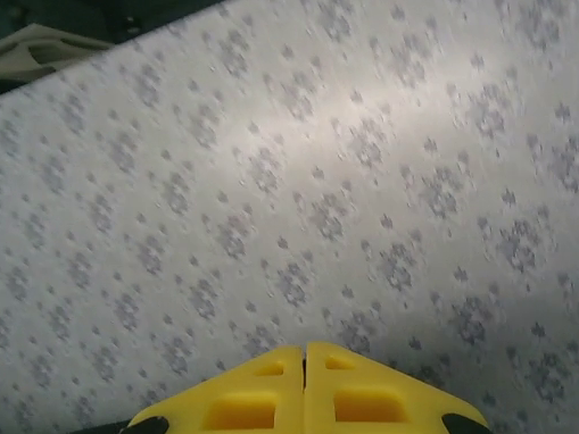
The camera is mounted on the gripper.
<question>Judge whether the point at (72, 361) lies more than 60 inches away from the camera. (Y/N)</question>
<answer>N</answer>
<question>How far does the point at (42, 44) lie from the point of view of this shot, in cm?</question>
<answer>Approximately 306.3 centimetres</answer>
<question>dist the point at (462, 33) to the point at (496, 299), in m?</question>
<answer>Approximately 0.252 metres</answer>
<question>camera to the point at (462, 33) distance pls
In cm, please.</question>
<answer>Approximately 39.5 centimetres</answer>
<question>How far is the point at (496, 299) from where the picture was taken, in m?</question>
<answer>Approximately 0.423 metres</answer>
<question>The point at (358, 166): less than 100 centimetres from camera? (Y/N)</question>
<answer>Y</answer>
